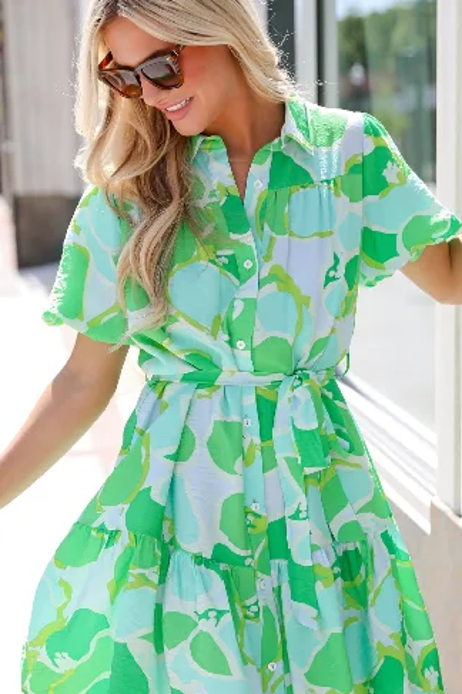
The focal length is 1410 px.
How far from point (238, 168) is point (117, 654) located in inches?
30.4

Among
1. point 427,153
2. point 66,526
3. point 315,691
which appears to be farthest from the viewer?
point 66,526

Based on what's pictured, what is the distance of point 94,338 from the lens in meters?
2.25

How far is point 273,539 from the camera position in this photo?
214cm

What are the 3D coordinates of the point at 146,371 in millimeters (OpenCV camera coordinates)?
(-144, 41, 2401)

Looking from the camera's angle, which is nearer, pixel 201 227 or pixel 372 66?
pixel 201 227

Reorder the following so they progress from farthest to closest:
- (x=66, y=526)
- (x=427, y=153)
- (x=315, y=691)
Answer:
(x=66, y=526) > (x=427, y=153) > (x=315, y=691)

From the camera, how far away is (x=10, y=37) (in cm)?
1753

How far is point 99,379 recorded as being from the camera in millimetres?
2295

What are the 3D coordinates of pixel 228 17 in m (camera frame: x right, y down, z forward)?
(0.00, -0.49, 2.10)

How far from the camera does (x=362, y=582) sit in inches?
87.3

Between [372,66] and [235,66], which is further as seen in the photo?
[372,66]

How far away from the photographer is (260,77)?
2196 millimetres

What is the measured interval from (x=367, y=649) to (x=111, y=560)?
1.39 ft

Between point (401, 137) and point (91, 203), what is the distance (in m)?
2.60

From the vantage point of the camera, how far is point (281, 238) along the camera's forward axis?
2157mm

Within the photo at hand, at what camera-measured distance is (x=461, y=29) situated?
105 inches

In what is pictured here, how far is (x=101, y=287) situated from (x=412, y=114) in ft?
8.29

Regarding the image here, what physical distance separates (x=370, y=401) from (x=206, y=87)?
2.39 meters

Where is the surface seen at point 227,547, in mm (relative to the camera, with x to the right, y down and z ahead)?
(-5, 304, 2132)

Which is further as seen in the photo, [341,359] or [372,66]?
[372,66]

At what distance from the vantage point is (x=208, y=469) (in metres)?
2.15

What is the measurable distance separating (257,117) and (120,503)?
0.65m
